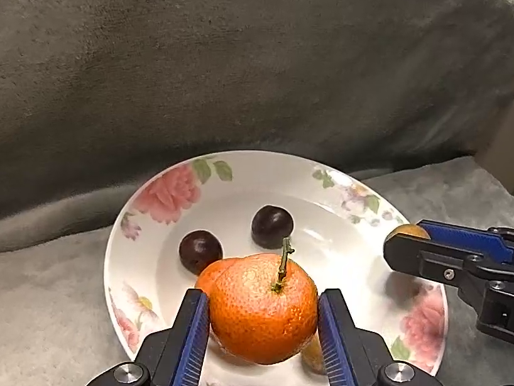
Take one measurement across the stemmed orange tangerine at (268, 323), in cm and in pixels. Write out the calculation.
Physical size ~ 3.5 cm
Edge pixels: (246, 256), (281, 362)
Size in the image = sqrt((281 - 246)**2 + (362 - 256)**2) = 112 px
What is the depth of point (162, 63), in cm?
17.1
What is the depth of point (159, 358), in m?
0.085
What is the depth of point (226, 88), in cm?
20.4
